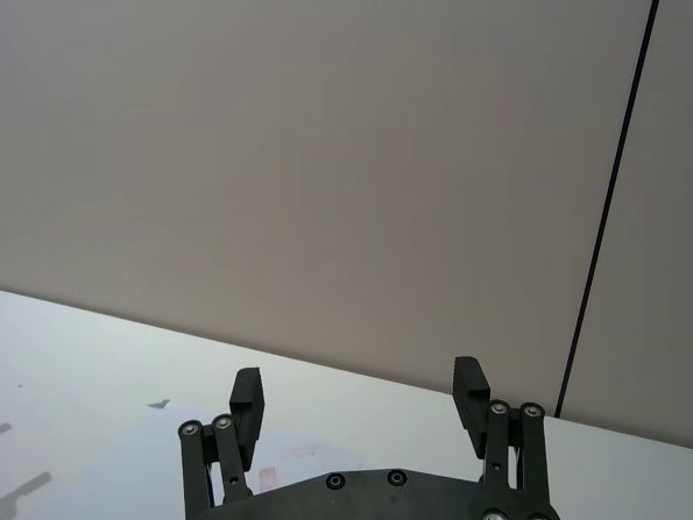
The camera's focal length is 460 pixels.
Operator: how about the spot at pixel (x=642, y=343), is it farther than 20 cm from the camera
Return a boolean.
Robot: True
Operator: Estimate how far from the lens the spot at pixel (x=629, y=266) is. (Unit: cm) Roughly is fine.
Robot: Roughly 36 cm
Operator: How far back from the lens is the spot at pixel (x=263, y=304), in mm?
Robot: Roughly 495 mm
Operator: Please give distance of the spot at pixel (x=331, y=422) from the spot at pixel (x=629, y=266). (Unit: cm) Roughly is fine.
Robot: Roughly 28 cm
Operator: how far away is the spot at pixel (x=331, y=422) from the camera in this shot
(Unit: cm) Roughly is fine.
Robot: Roughly 42 cm
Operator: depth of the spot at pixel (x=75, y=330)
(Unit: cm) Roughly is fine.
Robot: Roughly 54 cm
